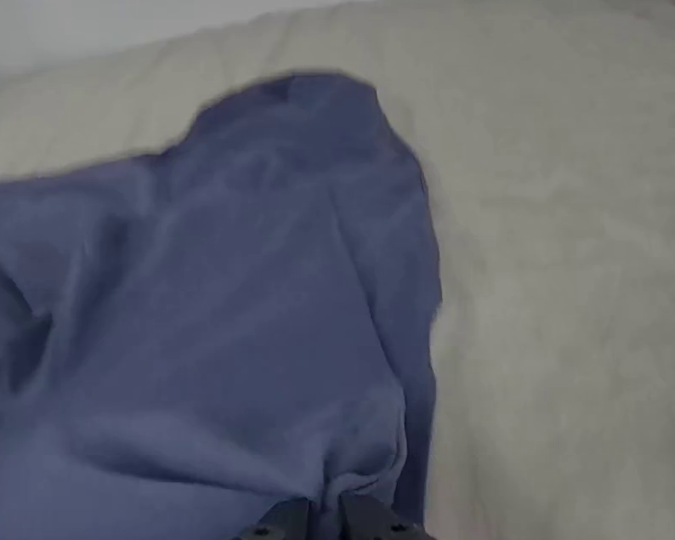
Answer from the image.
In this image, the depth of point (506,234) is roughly 28.3 cm.
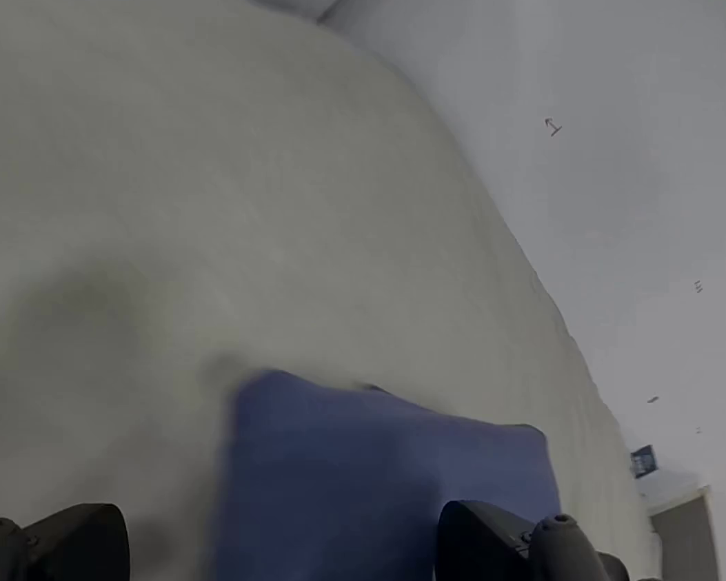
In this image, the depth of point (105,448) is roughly 10.4 cm.
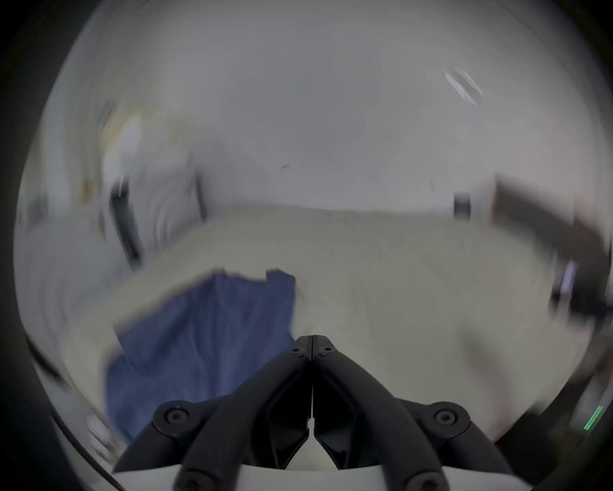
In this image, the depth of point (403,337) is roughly 36.5 cm.
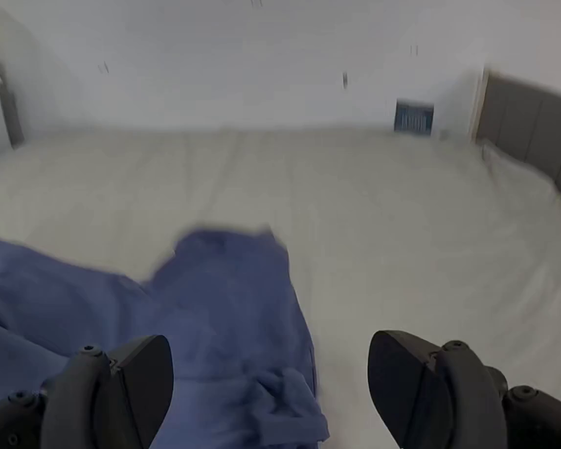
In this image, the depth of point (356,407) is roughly 21.8 cm.
